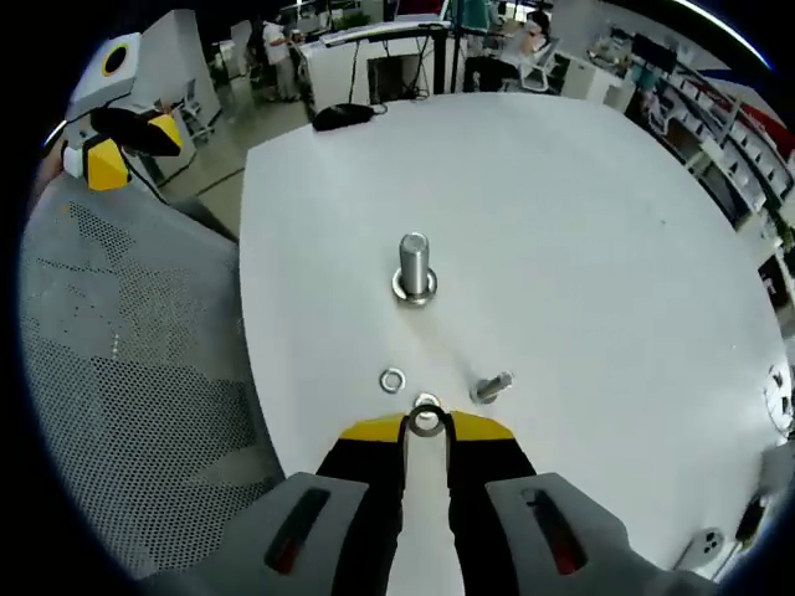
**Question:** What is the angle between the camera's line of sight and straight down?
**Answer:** ~28°.

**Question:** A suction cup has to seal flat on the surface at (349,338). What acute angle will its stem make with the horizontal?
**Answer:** ~90°.

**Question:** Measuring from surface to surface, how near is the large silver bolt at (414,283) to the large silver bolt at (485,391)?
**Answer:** ~0.074 m.

